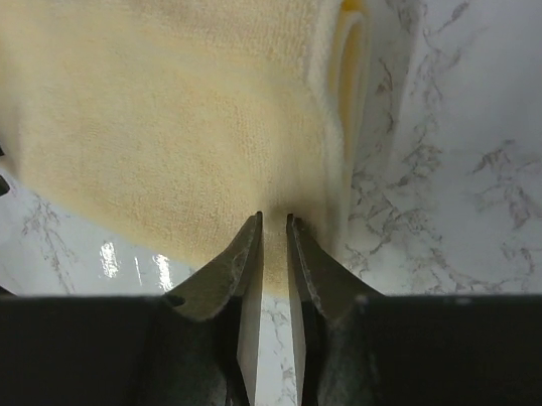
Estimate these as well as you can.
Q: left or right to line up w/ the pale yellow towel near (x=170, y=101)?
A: I'm going with left.
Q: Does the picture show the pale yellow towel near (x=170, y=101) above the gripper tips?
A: Yes.
